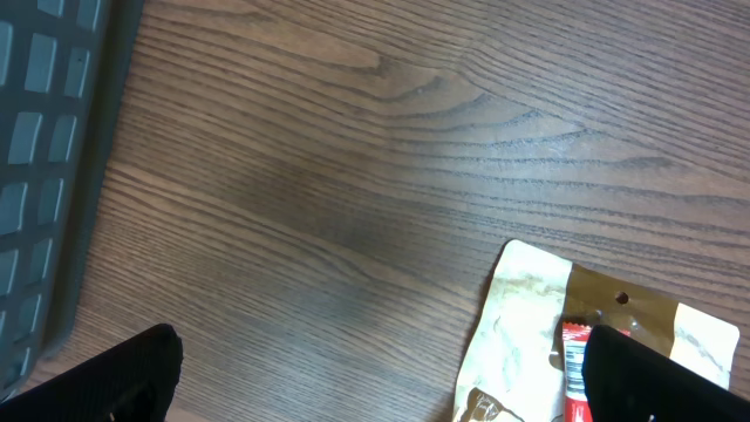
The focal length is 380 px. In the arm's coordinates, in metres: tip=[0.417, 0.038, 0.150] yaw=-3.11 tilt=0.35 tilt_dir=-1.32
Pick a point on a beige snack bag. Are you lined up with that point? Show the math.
Beige snack bag: at (517, 340)
Spot straight below the gripper: (394, 237)
Gap right in the image ≈ 0.080 m
Gap up in the image ≈ -0.066 m
Image right, in the arm's axes = (cos(yaw), sin(yaw)) = (cos(-3.11), sin(-3.11)) = (-1.000, -0.032)
Image up, in the arm's axes = (-sin(yaw), cos(yaw)) = (0.032, -1.000)
Move = gap right × image right + gap up × image up = 0.080 × (-1.000, -0.032) + (-0.066) × (0.032, -1.000) = (-0.082, 0.063) m
New position = tip + move = (0.417, 0.038) + (-0.082, 0.063) = (0.335, 0.101) m
Length of the move = √((-0.082)² + 0.063²) = 0.103 m
Lined up (within 0.02 m)? 0.103 ≥ 0.02, so no
